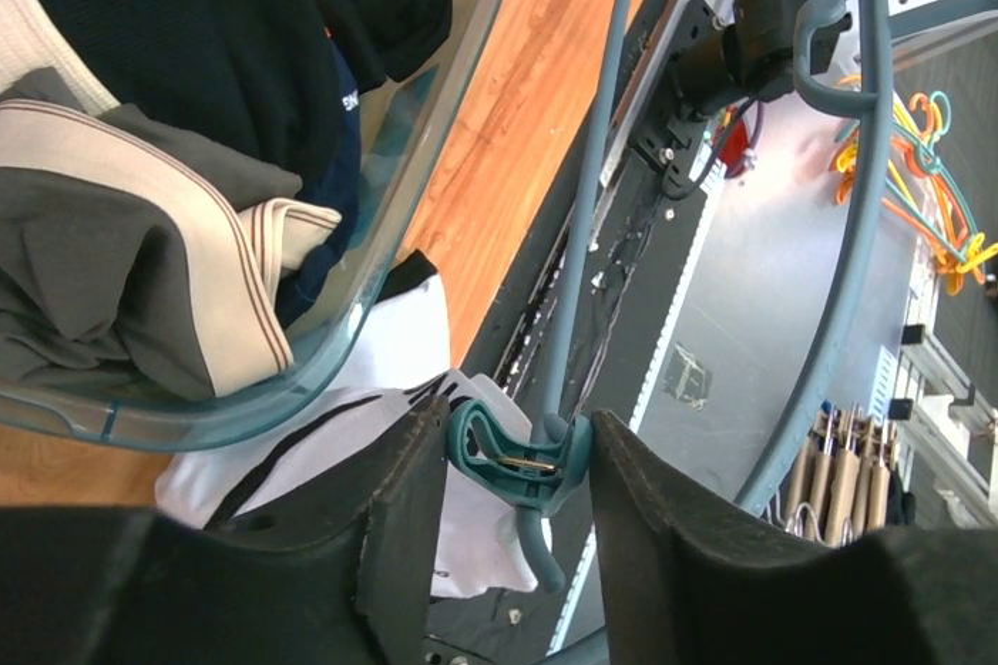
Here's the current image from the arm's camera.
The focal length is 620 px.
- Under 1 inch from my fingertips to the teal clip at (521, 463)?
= yep
